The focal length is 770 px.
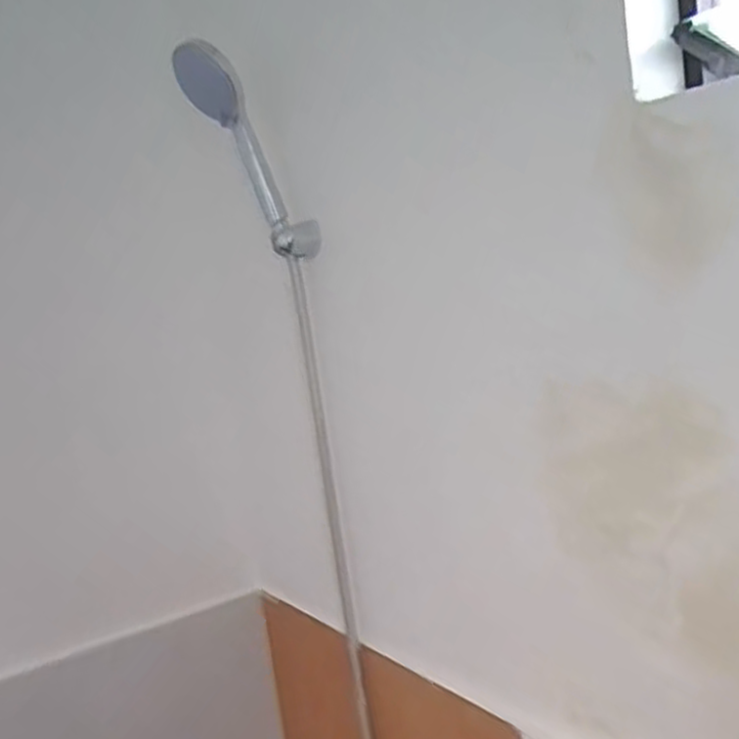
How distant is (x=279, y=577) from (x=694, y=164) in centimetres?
106.7

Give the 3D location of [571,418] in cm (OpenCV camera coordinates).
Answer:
(17.6, 4.3, 67.1)

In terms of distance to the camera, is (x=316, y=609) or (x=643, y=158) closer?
(x=643, y=158)

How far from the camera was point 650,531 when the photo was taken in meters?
0.598

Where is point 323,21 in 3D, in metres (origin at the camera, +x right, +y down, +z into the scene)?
(-0.078, -0.582, 1.287)

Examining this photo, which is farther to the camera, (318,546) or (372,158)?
(318,546)

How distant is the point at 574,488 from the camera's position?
0.676 metres

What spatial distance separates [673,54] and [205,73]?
545 mm

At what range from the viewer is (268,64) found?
3.920 ft

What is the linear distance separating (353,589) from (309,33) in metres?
0.885

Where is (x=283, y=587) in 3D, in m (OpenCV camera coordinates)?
(-0.155, 0.396, 1.393)

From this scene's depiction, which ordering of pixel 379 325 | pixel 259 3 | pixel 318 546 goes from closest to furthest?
pixel 379 325, pixel 259 3, pixel 318 546

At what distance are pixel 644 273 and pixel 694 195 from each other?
6.7 centimetres

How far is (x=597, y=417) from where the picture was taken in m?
0.637

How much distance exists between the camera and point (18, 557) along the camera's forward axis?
1.030 m

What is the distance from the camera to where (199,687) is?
1.354 m

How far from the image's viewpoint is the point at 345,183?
1.128 metres

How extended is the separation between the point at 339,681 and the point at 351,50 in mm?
1142

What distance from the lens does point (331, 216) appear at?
41.11 inches

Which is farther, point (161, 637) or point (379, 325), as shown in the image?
point (161, 637)

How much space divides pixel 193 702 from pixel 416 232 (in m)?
0.908

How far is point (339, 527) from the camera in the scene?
104.9 cm

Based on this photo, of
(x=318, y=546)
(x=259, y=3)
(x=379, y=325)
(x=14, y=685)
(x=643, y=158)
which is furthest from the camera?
(x=318, y=546)
